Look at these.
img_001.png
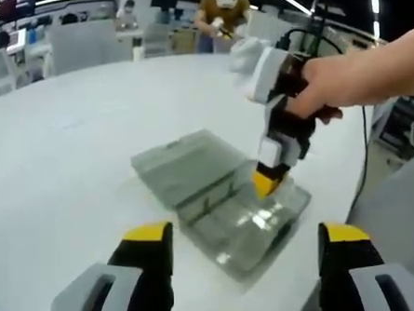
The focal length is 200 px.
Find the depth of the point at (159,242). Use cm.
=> 9.1 cm
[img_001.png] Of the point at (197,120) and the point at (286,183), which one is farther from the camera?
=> the point at (197,120)
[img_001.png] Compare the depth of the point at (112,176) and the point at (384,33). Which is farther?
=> the point at (384,33)
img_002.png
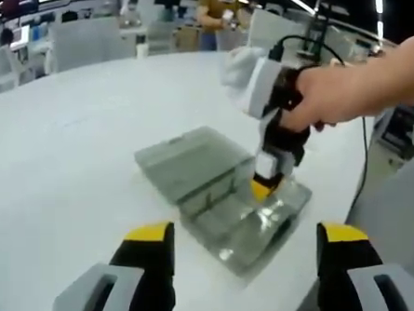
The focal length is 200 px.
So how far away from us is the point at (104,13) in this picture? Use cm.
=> 320.7 cm
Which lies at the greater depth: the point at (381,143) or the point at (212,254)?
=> the point at (381,143)
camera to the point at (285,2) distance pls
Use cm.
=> 333.6 cm
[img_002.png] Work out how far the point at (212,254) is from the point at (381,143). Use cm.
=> 321.7 cm
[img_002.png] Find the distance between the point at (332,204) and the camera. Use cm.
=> 30.5 cm
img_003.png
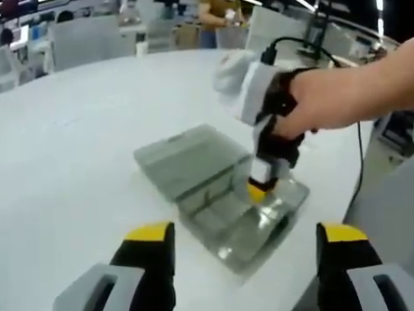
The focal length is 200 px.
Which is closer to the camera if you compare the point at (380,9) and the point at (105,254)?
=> the point at (105,254)
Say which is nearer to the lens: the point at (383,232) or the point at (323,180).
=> the point at (383,232)
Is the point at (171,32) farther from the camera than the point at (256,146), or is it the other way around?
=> the point at (171,32)
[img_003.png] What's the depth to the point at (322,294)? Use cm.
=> 6.1 cm
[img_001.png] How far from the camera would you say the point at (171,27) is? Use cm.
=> 262.3 cm
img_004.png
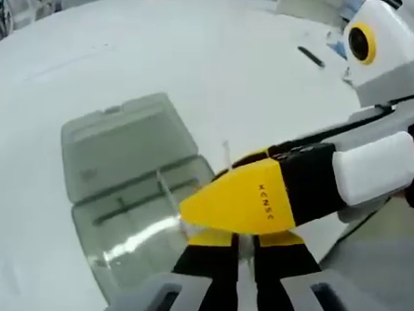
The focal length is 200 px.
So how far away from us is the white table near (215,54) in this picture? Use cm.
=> 42.8 cm
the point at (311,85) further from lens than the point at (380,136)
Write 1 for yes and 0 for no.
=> 1
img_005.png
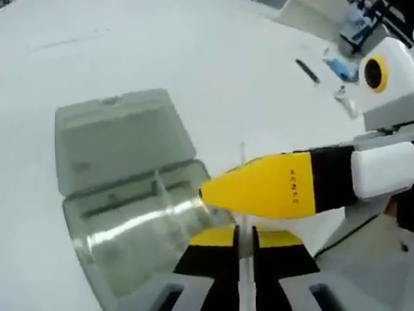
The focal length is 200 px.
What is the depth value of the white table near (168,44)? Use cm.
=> 40.1 cm
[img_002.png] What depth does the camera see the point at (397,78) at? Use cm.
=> 9.9 cm
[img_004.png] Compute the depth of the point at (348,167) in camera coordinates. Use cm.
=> 5.4 cm
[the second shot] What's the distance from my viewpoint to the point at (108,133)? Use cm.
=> 41.0 cm
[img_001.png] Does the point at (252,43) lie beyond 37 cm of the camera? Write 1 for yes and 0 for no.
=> 0
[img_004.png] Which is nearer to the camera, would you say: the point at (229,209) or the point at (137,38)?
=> the point at (229,209)
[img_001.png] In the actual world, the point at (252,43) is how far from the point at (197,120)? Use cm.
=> 32.0 cm
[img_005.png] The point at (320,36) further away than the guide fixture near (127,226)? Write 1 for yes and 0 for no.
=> 1
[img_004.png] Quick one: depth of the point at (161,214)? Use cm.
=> 22.4 cm
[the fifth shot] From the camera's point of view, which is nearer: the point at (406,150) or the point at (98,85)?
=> the point at (406,150)
